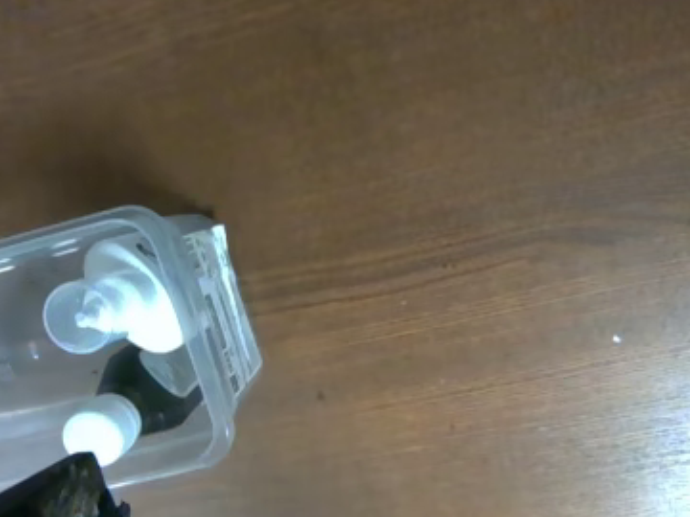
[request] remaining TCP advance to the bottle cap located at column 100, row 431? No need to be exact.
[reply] The bottle cap located at column 100, row 431: 16cm.
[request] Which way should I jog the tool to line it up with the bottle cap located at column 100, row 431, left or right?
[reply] For the bottle cap located at column 100, row 431, it's left.
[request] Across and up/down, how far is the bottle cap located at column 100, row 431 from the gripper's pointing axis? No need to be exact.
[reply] It's 14cm to the left and 12cm down.
